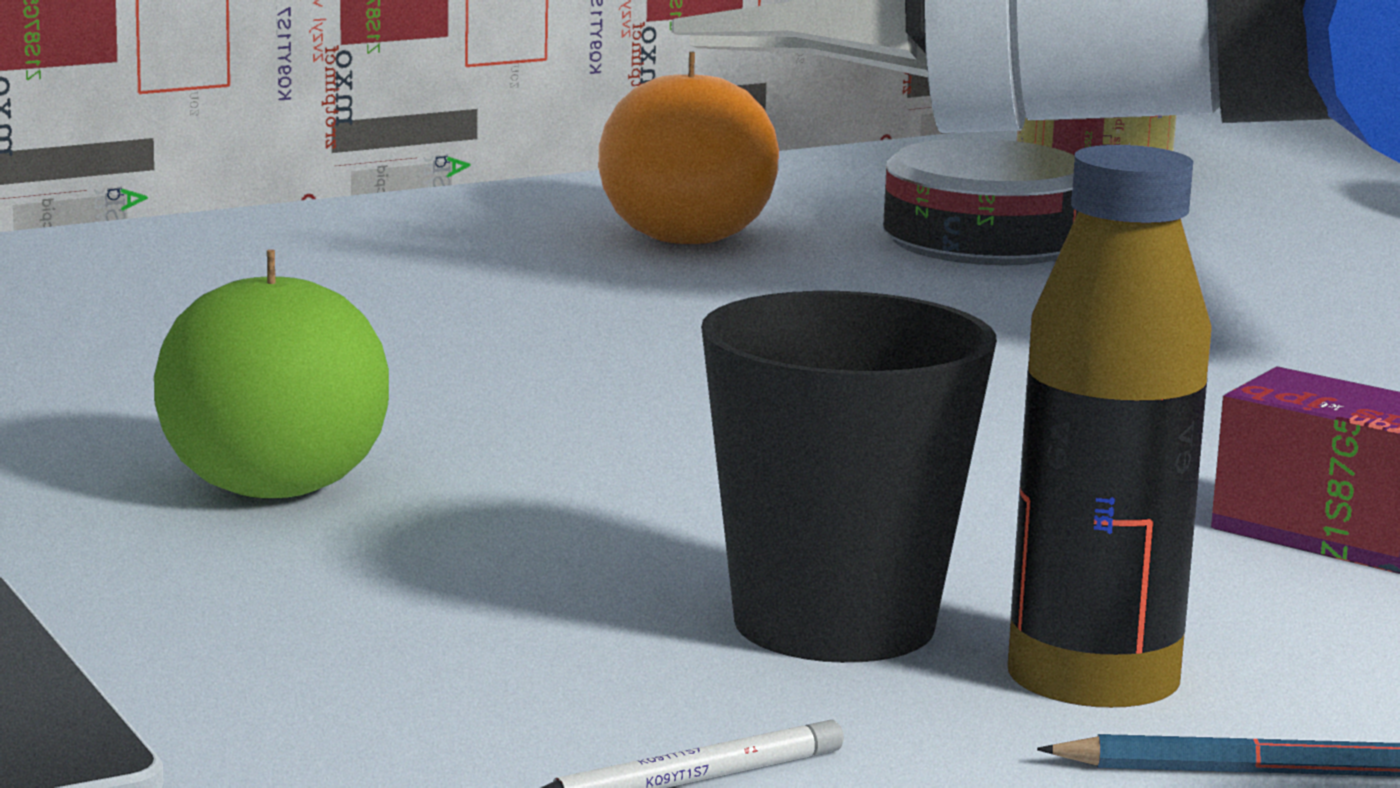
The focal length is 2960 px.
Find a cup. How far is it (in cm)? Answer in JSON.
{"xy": [842, 464], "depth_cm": 77.3}
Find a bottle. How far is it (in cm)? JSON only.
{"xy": [1112, 441], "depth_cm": 75.3}
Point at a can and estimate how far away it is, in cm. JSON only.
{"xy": [980, 201], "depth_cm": 118.9}
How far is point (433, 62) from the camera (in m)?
1.553
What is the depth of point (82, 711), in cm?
73.2
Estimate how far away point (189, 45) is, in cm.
148.0
